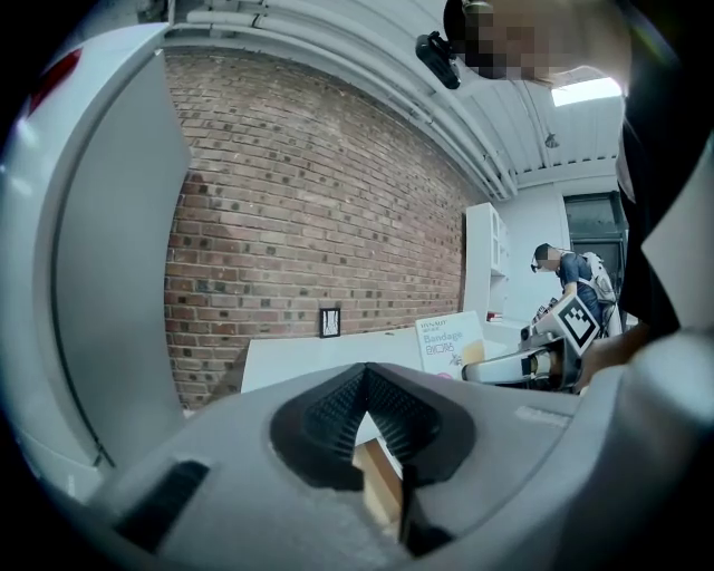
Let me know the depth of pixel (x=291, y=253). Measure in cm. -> 74.7 cm
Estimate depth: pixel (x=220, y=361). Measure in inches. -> 22.5 in
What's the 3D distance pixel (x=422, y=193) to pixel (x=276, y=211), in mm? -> 1123 mm
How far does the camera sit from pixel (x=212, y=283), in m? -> 0.563 m
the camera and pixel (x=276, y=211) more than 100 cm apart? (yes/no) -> No
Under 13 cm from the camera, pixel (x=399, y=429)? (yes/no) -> Yes
